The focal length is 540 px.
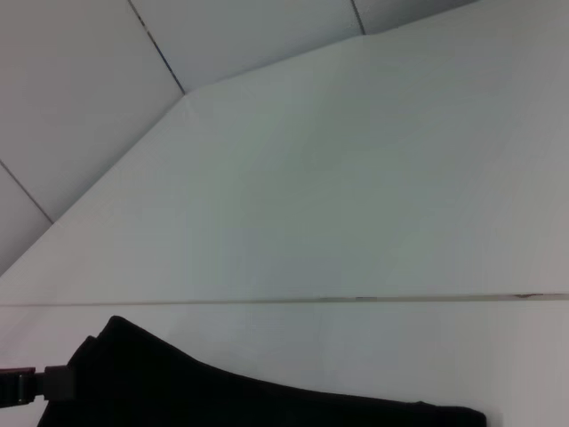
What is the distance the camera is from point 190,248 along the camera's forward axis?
23.04 inches

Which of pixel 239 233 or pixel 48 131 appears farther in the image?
pixel 48 131

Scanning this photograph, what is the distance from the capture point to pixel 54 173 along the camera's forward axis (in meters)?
0.886

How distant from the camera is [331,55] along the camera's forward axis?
0.908 meters

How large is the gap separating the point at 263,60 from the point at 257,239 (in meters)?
0.574

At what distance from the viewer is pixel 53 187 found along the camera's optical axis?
0.883 metres

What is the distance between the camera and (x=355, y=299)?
0.407 m

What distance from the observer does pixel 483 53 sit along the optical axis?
65.2 centimetres

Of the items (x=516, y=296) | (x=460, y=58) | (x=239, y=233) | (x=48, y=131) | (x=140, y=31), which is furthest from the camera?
(x=140, y=31)

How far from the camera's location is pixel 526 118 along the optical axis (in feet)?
1.640

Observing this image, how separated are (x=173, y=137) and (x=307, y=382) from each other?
65.5cm

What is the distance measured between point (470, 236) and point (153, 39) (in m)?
0.849

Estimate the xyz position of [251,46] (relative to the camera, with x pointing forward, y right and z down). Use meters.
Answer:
(1.005, -0.072, -0.313)

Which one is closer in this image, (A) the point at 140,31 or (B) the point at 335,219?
(B) the point at 335,219

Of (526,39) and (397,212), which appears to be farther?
(526,39)

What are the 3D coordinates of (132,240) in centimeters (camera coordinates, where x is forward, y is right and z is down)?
(67.0, -19.5, 3.1)

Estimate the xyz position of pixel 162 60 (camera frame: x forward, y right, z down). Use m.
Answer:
(1.079, -0.254, -0.309)

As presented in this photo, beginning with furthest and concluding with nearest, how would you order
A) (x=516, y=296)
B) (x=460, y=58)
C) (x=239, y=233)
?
(x=460, y=58), (x=239, y=233), (x=516, y=296)

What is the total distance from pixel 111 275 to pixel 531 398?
1.534 feet

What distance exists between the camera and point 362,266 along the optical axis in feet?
1.424

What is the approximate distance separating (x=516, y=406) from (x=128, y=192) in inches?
25.63

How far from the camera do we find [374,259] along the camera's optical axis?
43.3 cm

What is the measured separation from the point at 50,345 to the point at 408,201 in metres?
0.385
